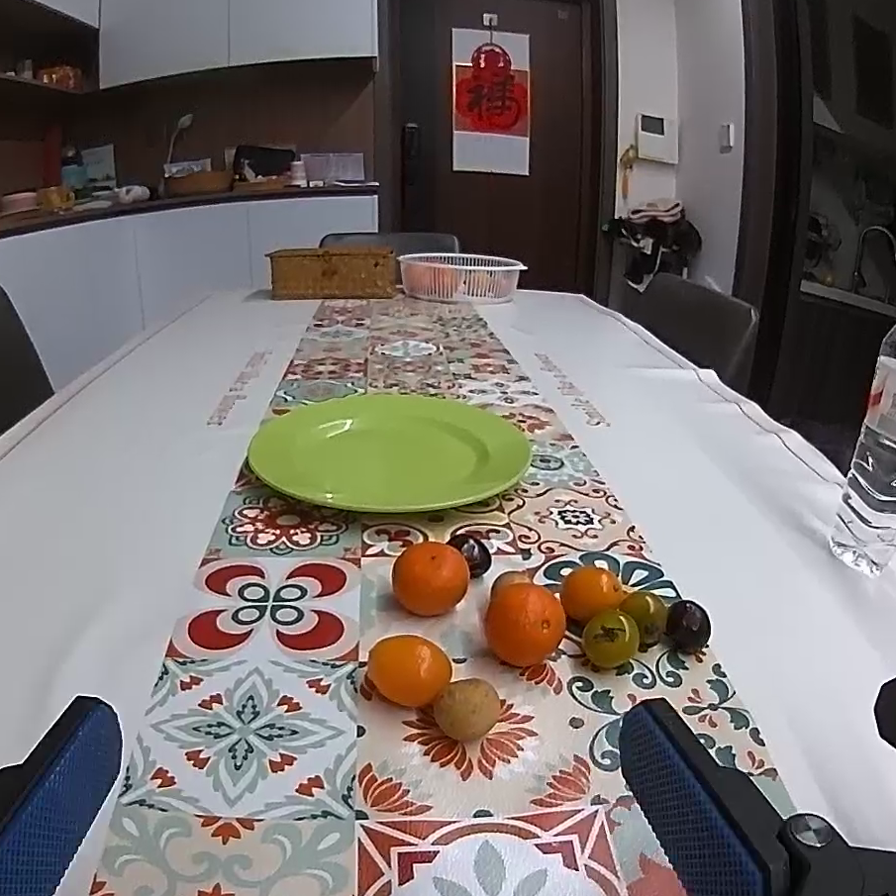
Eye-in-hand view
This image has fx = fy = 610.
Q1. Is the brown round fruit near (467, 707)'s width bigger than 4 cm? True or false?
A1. false

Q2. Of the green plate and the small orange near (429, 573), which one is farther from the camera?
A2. green plate

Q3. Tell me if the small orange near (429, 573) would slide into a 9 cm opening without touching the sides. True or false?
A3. true

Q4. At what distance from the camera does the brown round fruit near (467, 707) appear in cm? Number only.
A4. 24.0

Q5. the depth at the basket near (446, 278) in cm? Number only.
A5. 113.5

